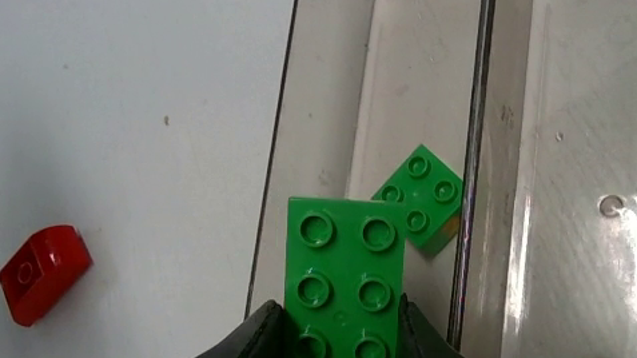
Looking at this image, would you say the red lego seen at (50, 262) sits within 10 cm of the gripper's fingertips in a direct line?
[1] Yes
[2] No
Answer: [2]
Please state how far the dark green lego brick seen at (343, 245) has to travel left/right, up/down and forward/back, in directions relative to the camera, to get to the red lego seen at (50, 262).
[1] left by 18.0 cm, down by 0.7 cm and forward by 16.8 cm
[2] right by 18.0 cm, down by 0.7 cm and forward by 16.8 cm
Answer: [1]
